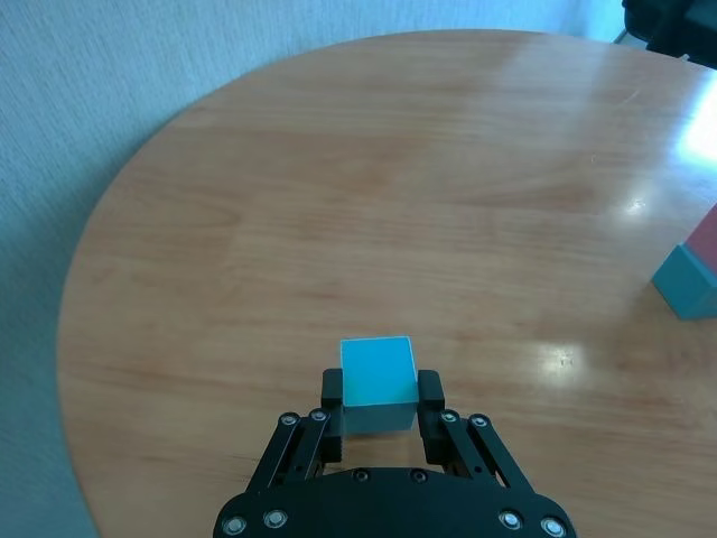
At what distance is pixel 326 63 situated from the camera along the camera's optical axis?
1.485 feet

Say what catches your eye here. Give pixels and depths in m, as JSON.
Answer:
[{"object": "block", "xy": [376, 379], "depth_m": 0.177}]

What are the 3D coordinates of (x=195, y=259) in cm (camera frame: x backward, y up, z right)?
(-27.8, 0.9, -10.0)

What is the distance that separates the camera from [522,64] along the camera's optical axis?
43.7 cm

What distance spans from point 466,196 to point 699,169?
0.583 feet

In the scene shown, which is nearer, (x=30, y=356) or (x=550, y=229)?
(x=550, y=229)

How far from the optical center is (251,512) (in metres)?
0.10

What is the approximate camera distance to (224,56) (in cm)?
41.6

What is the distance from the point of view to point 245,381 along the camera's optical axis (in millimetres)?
221

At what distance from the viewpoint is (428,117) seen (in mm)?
379

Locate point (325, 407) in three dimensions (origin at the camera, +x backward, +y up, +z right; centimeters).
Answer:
(-16.2, -4.9, -1.0)

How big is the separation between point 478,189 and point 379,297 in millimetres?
121

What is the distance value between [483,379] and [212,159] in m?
0.26

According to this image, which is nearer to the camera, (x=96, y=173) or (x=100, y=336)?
(x=100, y=336)

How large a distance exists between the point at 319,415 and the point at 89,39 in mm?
329

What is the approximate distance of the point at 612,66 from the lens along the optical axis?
1.409 feet

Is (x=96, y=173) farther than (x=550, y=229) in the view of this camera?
Yes

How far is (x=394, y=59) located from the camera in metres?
0.45
